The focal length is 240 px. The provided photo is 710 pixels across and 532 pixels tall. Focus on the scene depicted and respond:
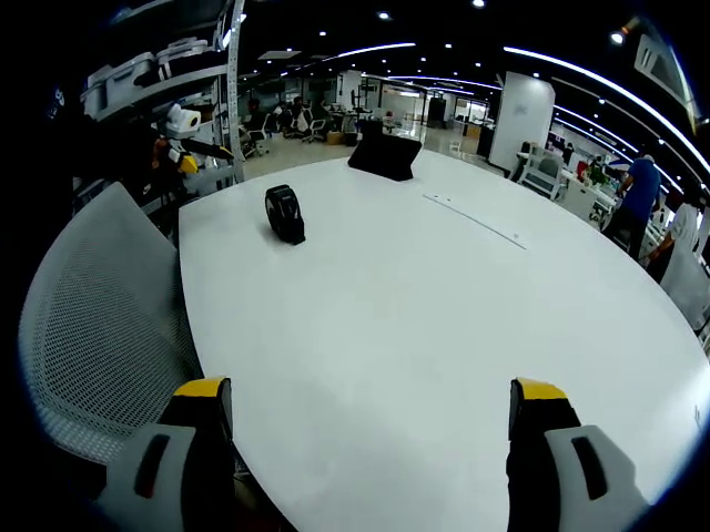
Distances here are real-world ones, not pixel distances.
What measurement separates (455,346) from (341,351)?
0.431 ft

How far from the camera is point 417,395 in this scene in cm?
20.8

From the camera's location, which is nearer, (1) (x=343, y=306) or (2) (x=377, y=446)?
(2) (x=377, y=446)

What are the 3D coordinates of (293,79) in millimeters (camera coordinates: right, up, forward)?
(-1830, 4970, 4348)

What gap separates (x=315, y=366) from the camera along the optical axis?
228 millimetres

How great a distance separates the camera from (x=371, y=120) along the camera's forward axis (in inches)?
169.38

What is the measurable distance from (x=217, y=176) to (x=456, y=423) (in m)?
1.276

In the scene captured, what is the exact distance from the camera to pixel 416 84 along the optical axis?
4.966m

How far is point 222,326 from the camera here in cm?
25.4

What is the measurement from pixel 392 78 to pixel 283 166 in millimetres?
4729

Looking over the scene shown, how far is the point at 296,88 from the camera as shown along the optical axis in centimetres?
455.2

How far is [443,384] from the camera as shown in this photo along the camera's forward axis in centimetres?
21.6

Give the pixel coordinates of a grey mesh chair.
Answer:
(94, 321)

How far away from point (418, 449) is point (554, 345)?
0.790 ft

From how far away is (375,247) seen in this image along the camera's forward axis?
0.392m

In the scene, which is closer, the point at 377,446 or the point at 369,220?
the point at 377,446

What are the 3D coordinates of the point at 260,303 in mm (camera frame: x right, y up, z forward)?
(-138, -41, 288)

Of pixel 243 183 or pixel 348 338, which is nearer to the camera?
pixel 348 338
